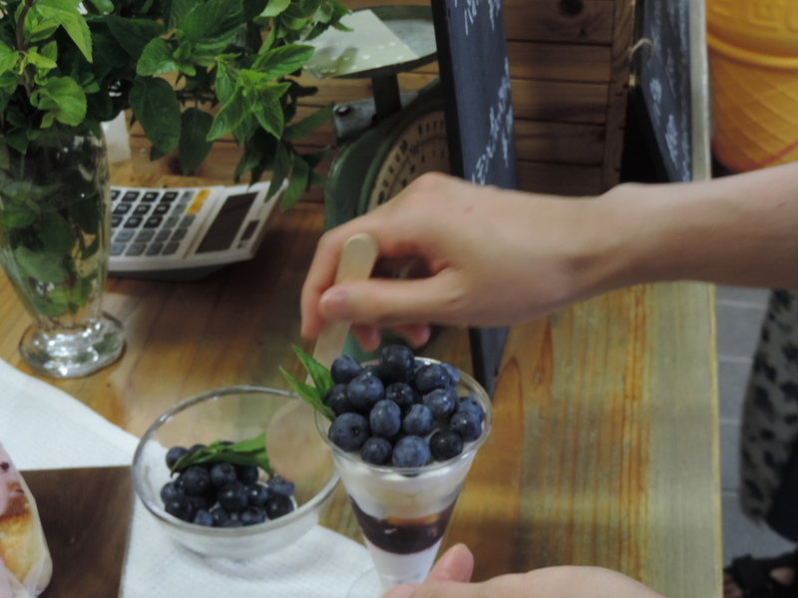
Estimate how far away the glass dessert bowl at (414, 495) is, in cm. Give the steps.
Endpoints: (464, 372), (385, 590)
Physical span ≈ 11.0 cm
Span in the image = √((464 - 385)² + (590 - 372)²) = 232 px
Focal length ≈ 1260 px
Distance = focal length · physical span / span in the image = 1260 · 11.0 / 232 = 59.7 cm
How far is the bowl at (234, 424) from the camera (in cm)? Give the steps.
Endpoints: (132, 478), (338, 478)
Physical span ≈ 11.6 cm
Span in the image = 338 - 132 = 206 px
Distance = focal length · physical span / span in the image = 1260 · 11.6 / 206 = 71.0 cm
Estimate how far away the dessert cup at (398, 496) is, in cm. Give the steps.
Endpoints: (316, 415), (386, 590)
Physical span ≈ 9.0 cm
Span in the image = √((386 - 316)² + (590 - 415)²) = 188 px
Distance = focal length · physical span / span in the image = 1260 · 9.0 / 188 = 60.3 cm
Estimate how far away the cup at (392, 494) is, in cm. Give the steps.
Endpoints: (316, 415), (386, 590)
Physical span ≈ 9.0 cm
Span in the image = √((386 - 316)² + (590 - 415)²) = 188 px
Distance = focal length · physical span / span in the image = 1260 · 9.0 / 188 = 60.3 cm
